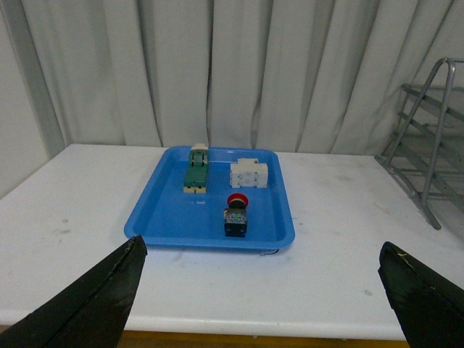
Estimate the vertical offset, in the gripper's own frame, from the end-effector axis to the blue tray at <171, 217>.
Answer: 24.8 centimetres down
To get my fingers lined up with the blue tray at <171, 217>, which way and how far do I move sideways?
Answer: 11.5 centimetres left
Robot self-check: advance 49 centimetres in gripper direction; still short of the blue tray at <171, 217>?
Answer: no
